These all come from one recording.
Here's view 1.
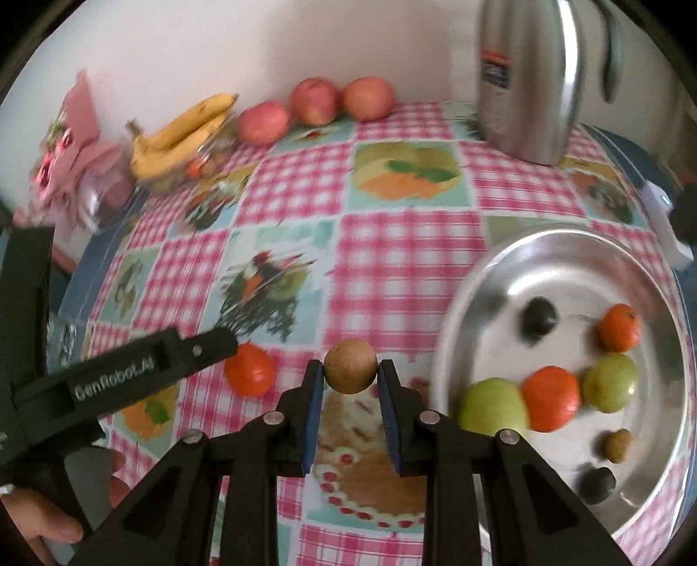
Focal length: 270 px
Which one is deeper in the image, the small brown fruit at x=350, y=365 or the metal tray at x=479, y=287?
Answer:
The metal tray
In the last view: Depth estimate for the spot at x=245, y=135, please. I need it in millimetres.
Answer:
Approx. 313 millimetres
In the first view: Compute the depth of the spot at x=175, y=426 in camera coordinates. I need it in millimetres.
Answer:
Approx. 178 millimetres
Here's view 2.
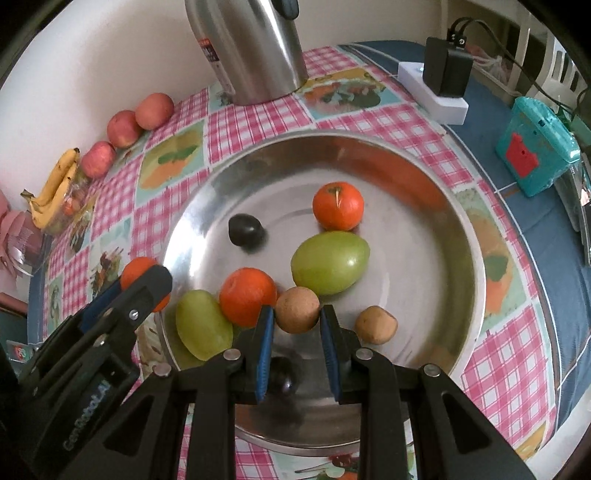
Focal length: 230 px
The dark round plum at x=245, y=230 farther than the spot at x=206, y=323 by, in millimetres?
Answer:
Approx. 36 millimetres
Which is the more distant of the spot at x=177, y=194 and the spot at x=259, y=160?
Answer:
The spot at x=177, y=194
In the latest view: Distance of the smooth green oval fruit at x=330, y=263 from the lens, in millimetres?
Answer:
Approx. 129 millimetres
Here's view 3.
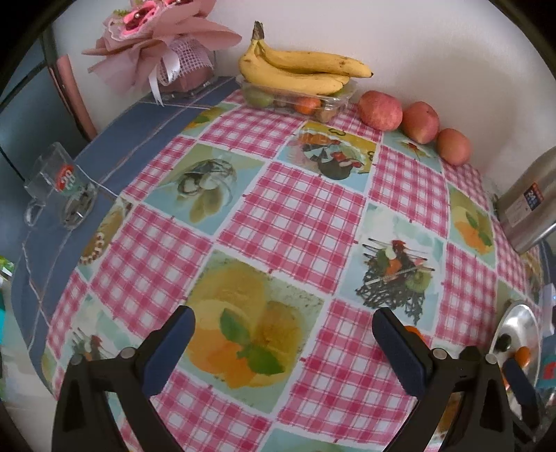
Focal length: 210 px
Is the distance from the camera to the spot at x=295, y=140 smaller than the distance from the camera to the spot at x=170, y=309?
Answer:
No
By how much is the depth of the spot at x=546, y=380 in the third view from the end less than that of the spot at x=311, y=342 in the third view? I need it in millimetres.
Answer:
55 millimetres
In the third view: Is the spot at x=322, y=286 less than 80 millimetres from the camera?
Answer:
No
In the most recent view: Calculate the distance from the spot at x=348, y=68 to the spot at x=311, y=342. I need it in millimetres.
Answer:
Approx. 379 millimetres
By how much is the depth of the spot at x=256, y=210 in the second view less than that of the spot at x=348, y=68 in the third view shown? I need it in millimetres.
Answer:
49 millimetres
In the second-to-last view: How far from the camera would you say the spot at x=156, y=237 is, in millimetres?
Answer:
Approx. 213 millimetres
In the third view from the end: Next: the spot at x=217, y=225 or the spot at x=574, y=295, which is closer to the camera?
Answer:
The spot at x=574, y=295
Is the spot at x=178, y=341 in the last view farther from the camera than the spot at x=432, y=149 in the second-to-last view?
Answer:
No
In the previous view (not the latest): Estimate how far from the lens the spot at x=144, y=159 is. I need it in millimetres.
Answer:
Approx. 274 millimetres
